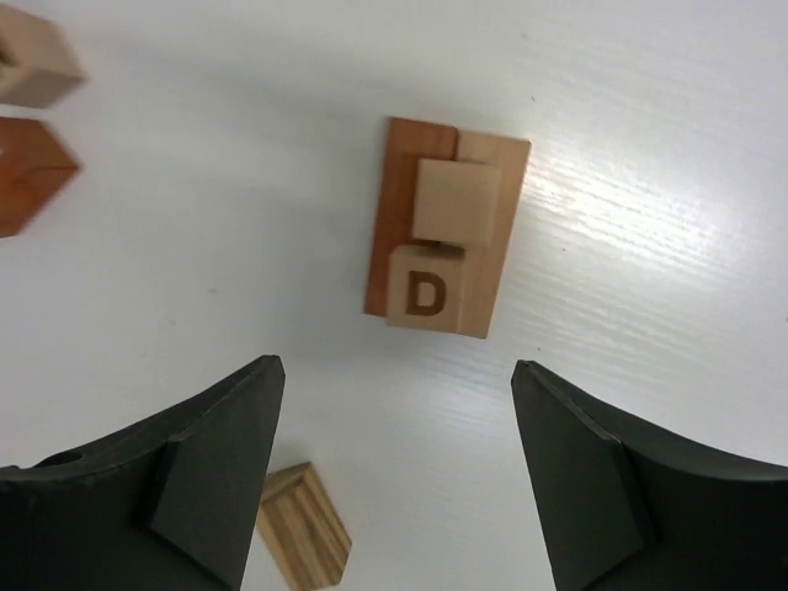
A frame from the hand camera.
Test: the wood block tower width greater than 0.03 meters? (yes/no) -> yes
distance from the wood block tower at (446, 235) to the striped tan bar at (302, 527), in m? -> 0.170
